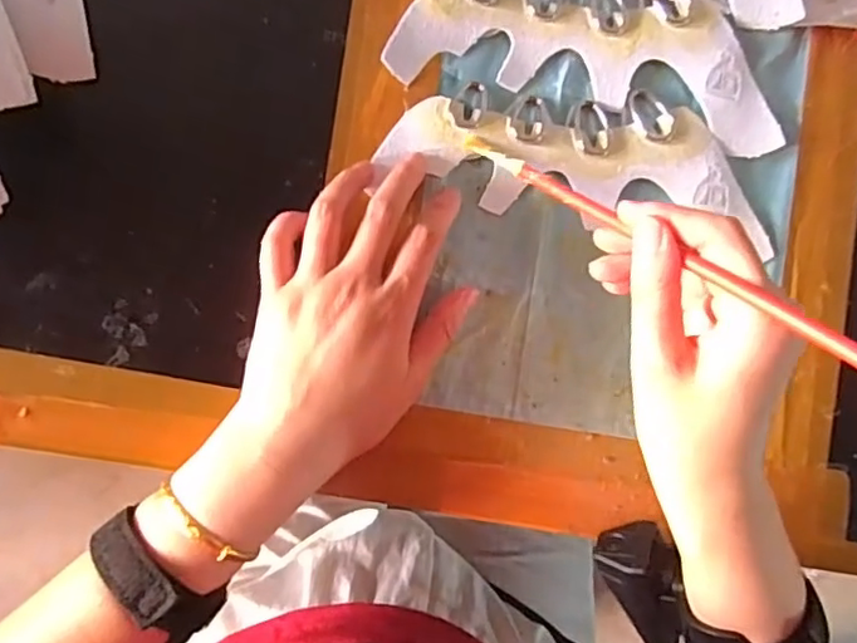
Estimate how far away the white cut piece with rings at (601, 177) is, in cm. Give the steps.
Edges: (371, 159), (763, 228)
True size ≈ 21.3 cm
Size in the image = √((763 - 371)² + (228 - 159)²) = 398 px
Focal length ≈ 700 px
Depth = focal length × true size / size in the image = 700 × 21.3 / 398 = 37.5 cm
